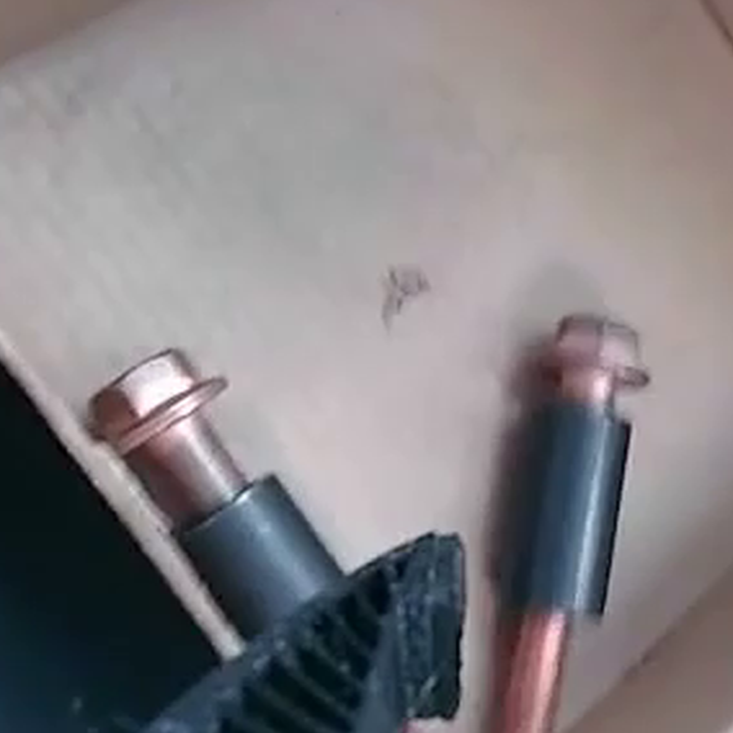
the dark grey cylindrical metal sleeve located at (569,502) width, estimated: 2 centimeters
length of the dark grey cylindrical metal sleeve located at (569,502): 4 centimeters
measured distance the dark grey cylindrical metal sleeve located at (569,502) to the box located at (527,40): 9 centimeters
